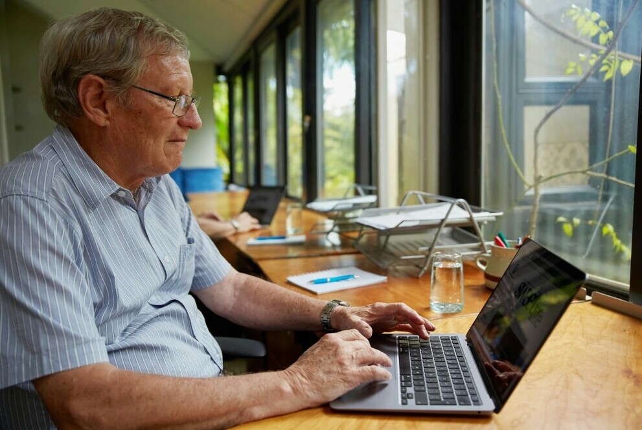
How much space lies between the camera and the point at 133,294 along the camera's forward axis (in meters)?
1.04

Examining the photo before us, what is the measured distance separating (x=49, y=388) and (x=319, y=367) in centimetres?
41

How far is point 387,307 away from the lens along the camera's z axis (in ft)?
3.62

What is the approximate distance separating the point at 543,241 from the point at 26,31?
1916 mm

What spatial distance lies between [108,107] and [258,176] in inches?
176

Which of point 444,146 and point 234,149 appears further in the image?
point 234,149

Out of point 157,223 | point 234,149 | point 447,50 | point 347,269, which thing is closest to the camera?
point 157,223

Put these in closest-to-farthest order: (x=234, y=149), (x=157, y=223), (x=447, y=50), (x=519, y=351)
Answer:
1. (x=519, y=351)
2. (x=157, y=223)
3. (x=447, y=50)
4. (x=234, y=149)

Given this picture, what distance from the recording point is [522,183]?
1775mm

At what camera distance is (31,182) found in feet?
2.98

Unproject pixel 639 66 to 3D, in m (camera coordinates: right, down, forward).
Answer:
(0.78, -0.37, 1.29)

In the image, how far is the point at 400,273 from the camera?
1654 millimetres

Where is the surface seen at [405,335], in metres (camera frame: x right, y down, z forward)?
(0.17, 0.25, 1.08)

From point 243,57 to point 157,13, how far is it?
270cm

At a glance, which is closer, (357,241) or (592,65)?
(592,65)

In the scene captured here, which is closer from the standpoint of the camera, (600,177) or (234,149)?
(600,177)

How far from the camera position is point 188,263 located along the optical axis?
51.2 inches

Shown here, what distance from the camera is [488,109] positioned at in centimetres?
196

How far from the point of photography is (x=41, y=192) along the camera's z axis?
2.97 feet

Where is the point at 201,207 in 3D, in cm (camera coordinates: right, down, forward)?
(-82, -5, 360)

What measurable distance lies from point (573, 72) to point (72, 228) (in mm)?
1382

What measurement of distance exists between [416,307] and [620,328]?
1.43 ft

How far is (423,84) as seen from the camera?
2145mm
